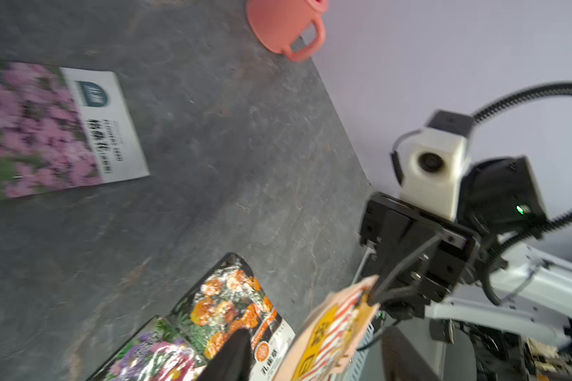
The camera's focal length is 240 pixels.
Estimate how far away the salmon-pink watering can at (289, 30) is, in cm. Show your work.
Actual size ~ 13.2 cm
Edge pixels: (252, 30), (324, 30)
Size in the image = 324 - 252 = 72 px
Depth = focal length * actual size / size in the image = 240 * 13.2 / 72 = 44.0 cm
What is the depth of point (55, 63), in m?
0.233
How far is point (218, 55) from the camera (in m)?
0.373
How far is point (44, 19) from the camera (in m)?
0.233
